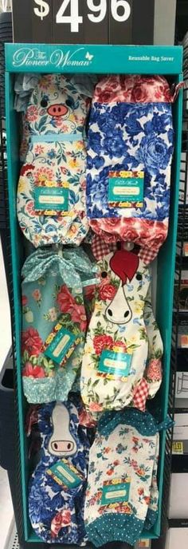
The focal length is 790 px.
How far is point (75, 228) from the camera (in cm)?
177.8
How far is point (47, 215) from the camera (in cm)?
177.5
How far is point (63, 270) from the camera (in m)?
1.785
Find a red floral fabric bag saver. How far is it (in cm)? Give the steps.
Location: (130, 159)
Edge pixels: (128, 239), (133, 75)
Size in pixels = √((133 − 128)² + (239 − 75)²) = 164 px
Actual size ≈ 35.7 cm
Distance = focal length × actual size / size in pixels = 790 × 35.7 / 164 = 172.0 cm
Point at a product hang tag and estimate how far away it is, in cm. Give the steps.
Location: (60, 344)
Edge pixels: (53, 361), (67, 329)
Size in pixels = √((67 − 53)² + (361 − 329)²) = 35 px
Actual size ≈ 7.9 cm
Distance = focal length × actual size / size in pixels = 790 × 7.9 / 35 = 178.3 cm
